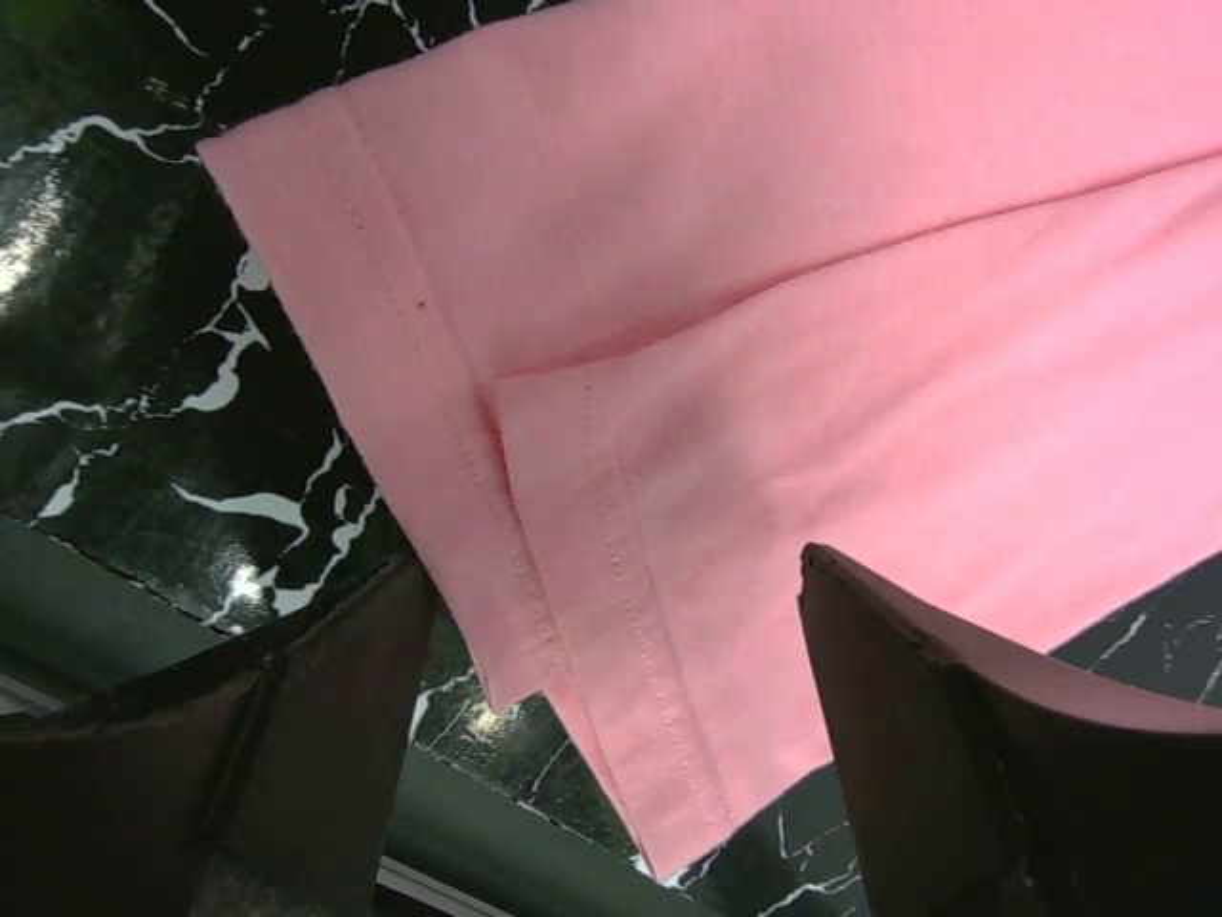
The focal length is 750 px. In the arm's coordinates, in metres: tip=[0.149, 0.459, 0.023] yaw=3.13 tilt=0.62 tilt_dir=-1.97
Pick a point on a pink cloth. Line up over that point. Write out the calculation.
Pink cloth: at (676, 291)
Where the gripper would land: (603, 553)
Error right in the image ≈ 0.016 m
Error up in the image ≈ 0.052 m
Image right, in the arm's axes = (cos(yaw), sin(yaw)) = (cos(3.13), sin(3.13)) = (-1.000, 0.012)
Image up, in the arm's axes = (-sin(yaw), cos(yaw)) = (-0.012, -1.000)
Move = error right × image right + error up × image up = 0.016 × (-1.000, 0.012) + 0.052 × (-0.012, -1.000) = (-0.017, -0.052) m
New position = tip + move = (0.149, 0.459) + (-0.017, -0.052) = (0.132, 0.407) m
Length of the move = √((-0.017)² + (-0.052)²) = 0.055 m
Lined up to begin with (within 0.02 m)? 0.055 ≥ 0.02, so no
